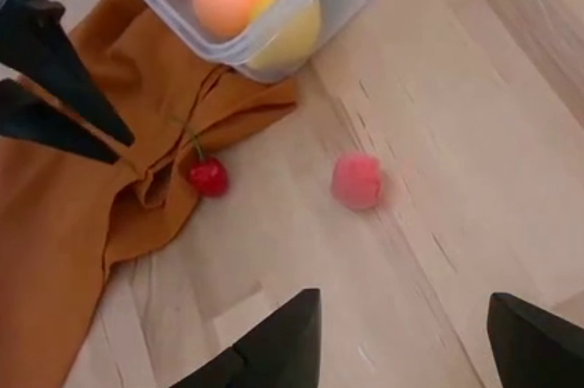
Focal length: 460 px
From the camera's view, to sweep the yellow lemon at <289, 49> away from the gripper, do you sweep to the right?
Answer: No.
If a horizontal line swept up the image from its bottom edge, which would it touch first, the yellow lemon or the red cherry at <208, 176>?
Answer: The red cherry.
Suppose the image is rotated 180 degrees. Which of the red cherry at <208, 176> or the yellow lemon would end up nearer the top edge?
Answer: The red cherry.
